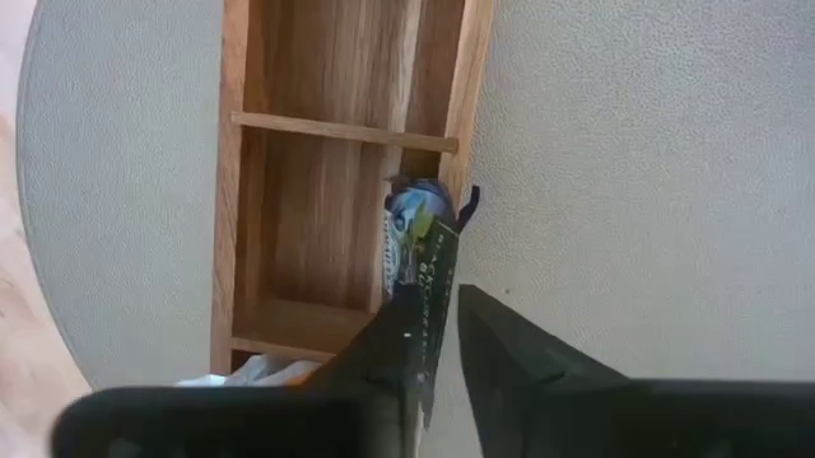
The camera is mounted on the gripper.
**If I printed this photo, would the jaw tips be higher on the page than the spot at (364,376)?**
Yes.

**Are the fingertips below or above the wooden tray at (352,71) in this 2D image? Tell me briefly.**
The fingertips appear below the wooden tray at (352,71) in the 2D image.

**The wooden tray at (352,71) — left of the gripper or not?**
Yes.

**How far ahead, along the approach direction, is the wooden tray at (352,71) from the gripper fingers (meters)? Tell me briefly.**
Around 0.078m to go.

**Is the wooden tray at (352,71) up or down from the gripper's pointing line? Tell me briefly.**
Move the gripper up.

